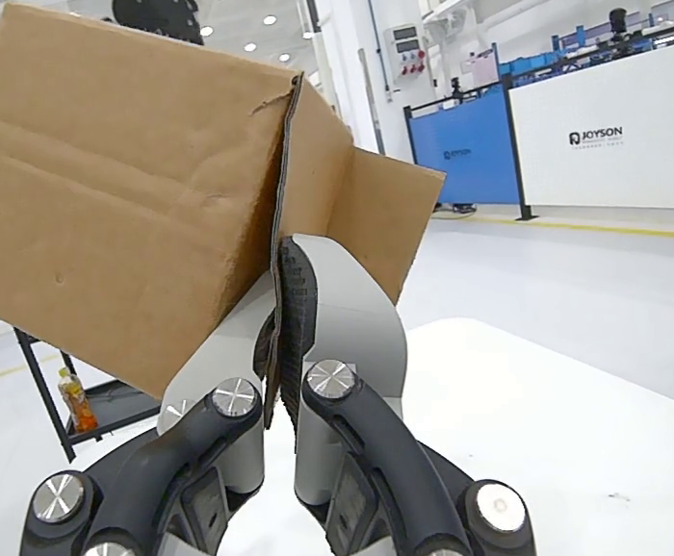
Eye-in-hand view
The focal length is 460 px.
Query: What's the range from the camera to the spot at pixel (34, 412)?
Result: 2.37 meters.
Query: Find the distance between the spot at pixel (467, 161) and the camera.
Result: 4.26 meters.
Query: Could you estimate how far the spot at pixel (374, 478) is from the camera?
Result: 0.08 meters.
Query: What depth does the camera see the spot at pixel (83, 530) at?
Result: 0.07 meters.
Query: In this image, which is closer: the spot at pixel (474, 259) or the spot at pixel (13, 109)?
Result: The spot at pixel (13, 109).
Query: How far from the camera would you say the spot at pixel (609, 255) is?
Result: 2.73 meters.
